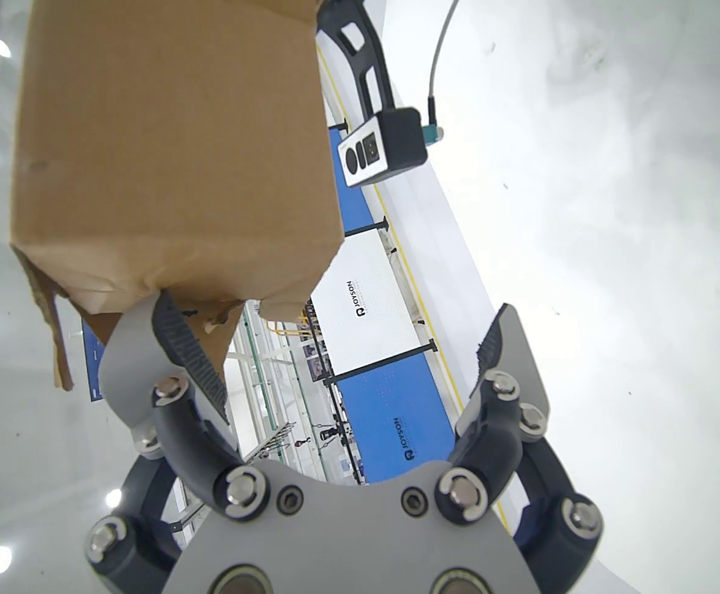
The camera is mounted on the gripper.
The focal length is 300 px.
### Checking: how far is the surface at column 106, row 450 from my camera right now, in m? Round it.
4.07

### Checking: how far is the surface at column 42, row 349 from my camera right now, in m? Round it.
3.75

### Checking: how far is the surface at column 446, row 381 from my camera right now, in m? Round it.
2.87

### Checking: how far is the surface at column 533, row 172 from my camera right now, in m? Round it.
0.34

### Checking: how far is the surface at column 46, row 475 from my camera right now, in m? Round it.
3.25

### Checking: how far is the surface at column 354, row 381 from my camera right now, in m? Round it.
2.85

